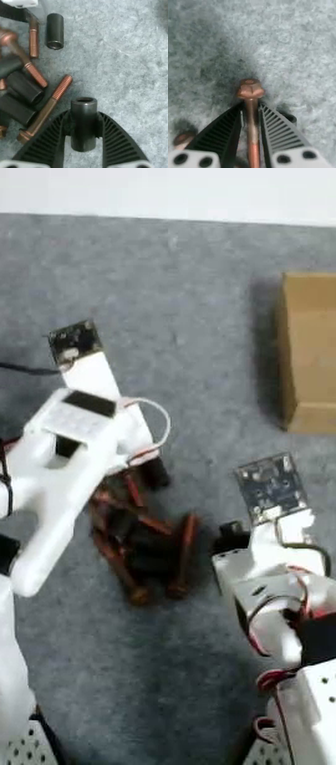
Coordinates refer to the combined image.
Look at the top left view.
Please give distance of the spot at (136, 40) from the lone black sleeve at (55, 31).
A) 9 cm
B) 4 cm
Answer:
A
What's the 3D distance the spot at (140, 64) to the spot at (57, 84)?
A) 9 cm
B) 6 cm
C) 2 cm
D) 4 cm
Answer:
A
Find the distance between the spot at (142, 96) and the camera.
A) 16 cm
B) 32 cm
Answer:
A
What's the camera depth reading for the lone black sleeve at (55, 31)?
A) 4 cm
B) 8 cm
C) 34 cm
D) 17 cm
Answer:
D
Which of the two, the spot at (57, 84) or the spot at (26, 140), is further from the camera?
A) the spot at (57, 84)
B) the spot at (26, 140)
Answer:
A
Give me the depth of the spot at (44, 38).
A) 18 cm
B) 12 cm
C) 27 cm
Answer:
A
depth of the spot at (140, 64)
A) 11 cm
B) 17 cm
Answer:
B
